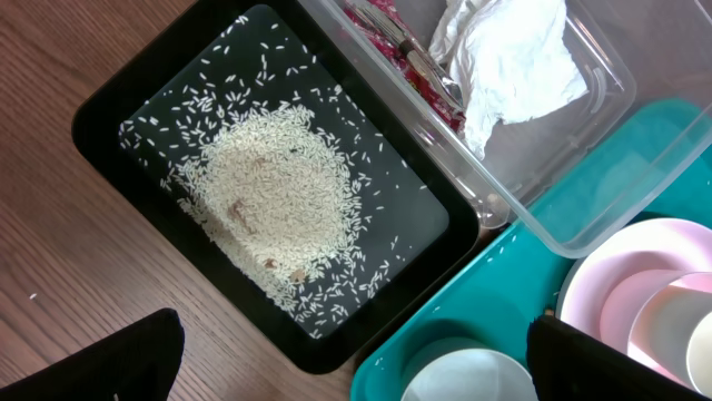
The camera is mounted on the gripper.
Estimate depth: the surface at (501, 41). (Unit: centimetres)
approximately 27.9 cm
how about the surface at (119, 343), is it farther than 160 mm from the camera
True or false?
false
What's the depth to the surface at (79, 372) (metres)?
approximately 0.061 m
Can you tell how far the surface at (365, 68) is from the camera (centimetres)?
approximately 29.5 cm
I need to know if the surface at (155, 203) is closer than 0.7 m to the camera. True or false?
true
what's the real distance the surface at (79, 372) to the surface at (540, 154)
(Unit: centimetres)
approximately 34.5 cm
